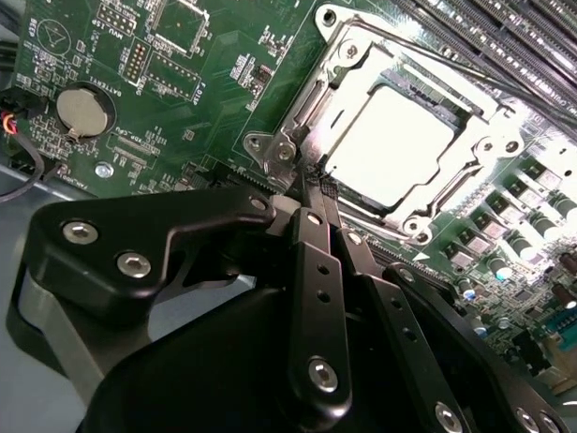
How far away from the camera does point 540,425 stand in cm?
7.7

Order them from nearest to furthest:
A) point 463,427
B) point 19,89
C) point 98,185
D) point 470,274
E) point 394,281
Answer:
1. point 463,427
2. point 394,281
3. point 19,89
4. point 98,185
5. point 470,274

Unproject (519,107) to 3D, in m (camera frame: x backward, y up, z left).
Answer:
(-0.148, 0.044, -0.093)

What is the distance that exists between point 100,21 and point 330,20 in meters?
0.084

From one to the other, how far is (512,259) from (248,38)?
16.6cm

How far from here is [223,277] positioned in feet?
0.362

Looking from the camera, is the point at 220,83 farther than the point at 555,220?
No

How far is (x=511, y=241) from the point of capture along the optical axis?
184 mm

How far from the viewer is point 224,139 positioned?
15.8 centimetres

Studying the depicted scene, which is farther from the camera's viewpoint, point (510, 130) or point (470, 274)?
point (470, 274)

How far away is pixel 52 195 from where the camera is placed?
0.164 meters

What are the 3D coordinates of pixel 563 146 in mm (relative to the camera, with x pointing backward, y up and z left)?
(-157, 30, -117)

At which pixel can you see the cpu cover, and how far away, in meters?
(347,71), 0.137 meters

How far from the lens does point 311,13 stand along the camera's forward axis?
0.132m

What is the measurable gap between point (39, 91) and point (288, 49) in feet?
0.337

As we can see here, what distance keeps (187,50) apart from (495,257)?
6.88 inches

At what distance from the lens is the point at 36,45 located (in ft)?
0.455

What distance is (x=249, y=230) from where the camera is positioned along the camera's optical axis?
0.346ft
